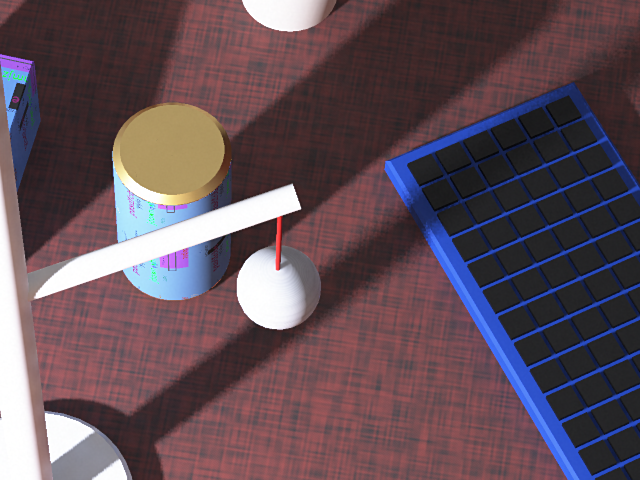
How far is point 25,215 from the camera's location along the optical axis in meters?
1.636

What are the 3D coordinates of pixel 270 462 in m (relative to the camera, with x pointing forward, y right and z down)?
(1.564, -0.028, 0.127)

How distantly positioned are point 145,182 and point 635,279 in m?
0.303

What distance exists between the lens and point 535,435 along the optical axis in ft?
5.178

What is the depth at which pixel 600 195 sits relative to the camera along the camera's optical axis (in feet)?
5.381

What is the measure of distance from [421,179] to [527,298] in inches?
3.91

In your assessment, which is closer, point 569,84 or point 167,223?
point 167,223

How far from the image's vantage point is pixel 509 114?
1665mm

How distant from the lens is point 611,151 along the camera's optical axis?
1.655 m

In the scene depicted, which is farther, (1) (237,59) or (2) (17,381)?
(1) (237,59)

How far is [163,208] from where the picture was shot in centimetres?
151.2

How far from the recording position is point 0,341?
1.340 metres

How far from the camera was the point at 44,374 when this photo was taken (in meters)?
1.586

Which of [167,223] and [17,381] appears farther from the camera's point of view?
[167,223]

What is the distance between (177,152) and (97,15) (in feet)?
0.710

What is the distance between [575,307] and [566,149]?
107 millimetres

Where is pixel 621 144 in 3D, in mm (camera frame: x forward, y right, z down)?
(1674, 184, -58)
